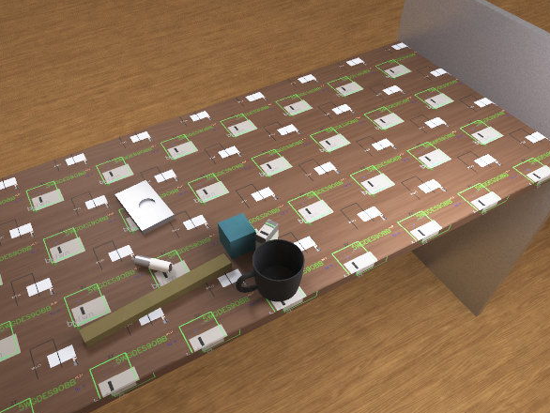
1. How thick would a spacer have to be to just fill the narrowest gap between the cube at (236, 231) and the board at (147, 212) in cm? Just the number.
11
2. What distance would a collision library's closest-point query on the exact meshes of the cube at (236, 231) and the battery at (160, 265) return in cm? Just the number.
11
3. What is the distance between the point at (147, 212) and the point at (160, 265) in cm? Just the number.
15
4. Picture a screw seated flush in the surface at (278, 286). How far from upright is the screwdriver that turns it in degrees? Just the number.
88
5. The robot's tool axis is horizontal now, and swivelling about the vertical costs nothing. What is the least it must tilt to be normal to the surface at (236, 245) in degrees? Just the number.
1
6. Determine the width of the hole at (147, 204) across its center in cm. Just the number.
4
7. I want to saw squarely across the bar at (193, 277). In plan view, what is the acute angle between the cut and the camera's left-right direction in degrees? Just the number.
53
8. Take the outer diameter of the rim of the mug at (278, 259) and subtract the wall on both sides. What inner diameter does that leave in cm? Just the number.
9
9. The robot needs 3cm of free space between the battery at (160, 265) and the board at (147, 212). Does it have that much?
yep
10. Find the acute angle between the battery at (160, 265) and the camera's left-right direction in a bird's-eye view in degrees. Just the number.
15
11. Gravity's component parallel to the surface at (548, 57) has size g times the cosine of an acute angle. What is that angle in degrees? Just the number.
0
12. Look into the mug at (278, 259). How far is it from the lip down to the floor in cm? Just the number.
7
